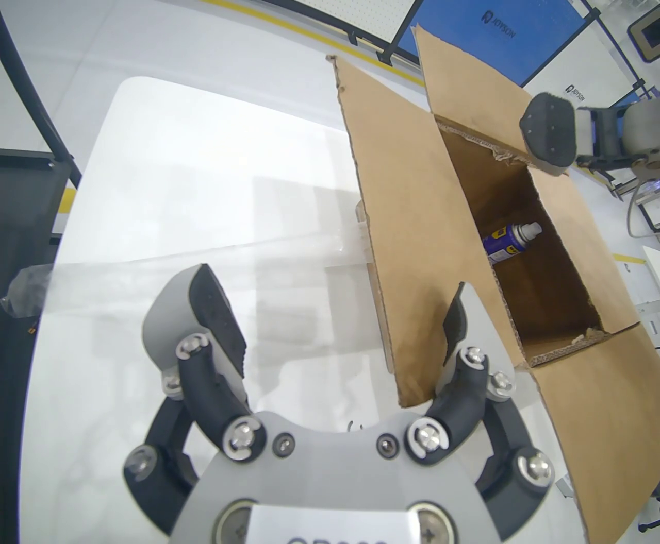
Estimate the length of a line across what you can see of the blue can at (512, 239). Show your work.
True size ≈ 4.1 cm
Opposite edges: (506, 226), (519, 252)
Apparent size = √((519 − 506)² + (252 − 226)²) = 29 px
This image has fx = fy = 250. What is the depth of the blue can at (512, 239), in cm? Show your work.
Distance = focal length × true size ÷ apparent size = 250 × 4.1 ÷ 29 = 35.3 cm
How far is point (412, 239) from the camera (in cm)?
13.7
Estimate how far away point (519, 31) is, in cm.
178.6
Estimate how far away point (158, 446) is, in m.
0.067
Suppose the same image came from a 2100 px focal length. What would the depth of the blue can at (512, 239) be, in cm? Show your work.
Distance = focal length × true size ÷ apparent size = 2100 × 4.1 ÷ 29 = 296.9 cm
